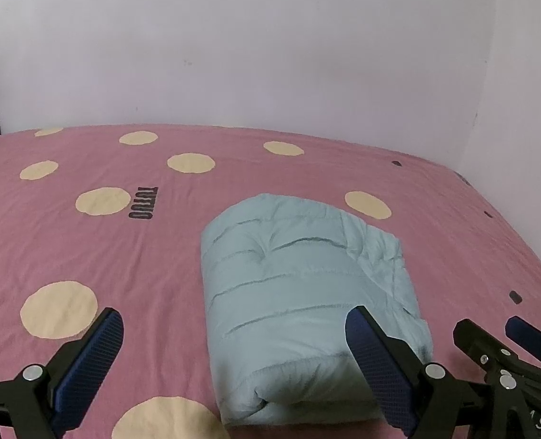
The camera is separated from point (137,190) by 50 cm.
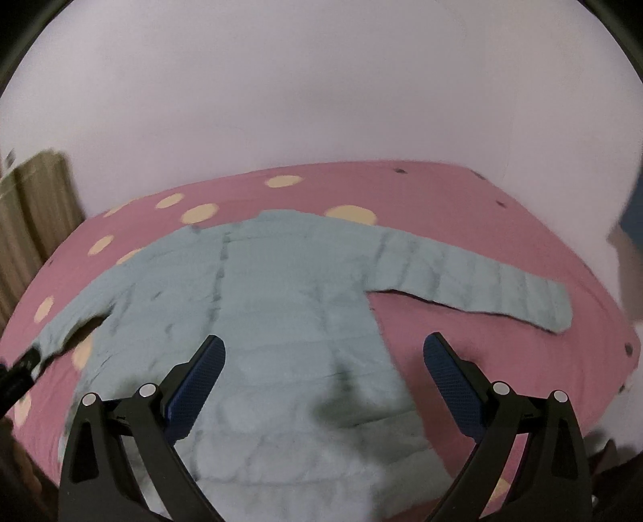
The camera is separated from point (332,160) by 81 cm.
